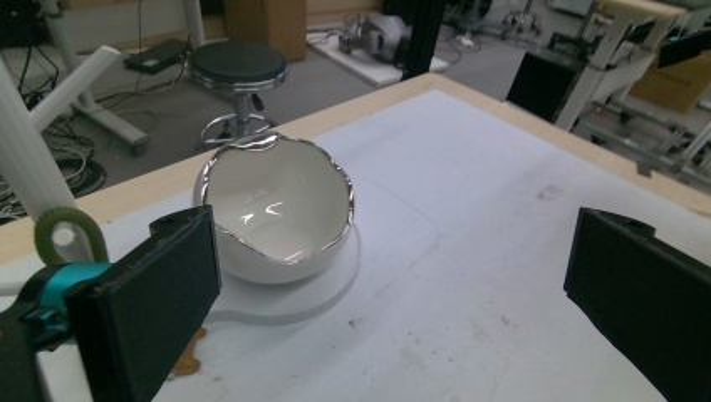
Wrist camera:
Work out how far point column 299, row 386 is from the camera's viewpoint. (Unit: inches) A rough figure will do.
11

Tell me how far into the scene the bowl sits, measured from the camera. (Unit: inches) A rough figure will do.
14

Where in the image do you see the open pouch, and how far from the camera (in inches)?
Not in view.

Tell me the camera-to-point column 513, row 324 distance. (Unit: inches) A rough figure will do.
13

